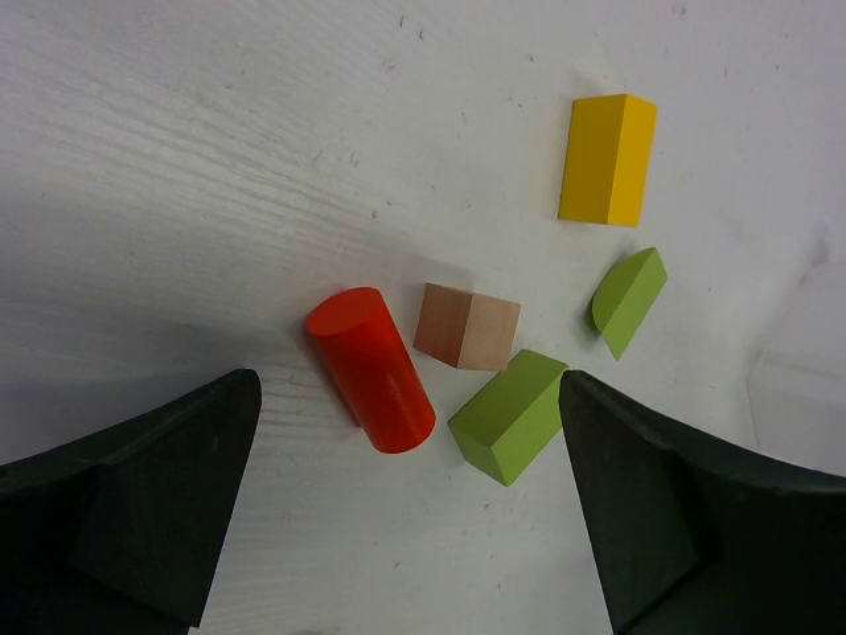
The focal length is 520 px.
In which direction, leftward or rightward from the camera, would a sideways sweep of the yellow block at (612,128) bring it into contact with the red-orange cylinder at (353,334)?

leftward

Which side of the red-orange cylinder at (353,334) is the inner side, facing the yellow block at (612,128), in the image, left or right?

right

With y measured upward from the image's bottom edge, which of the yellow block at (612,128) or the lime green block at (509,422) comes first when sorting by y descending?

the yellow block

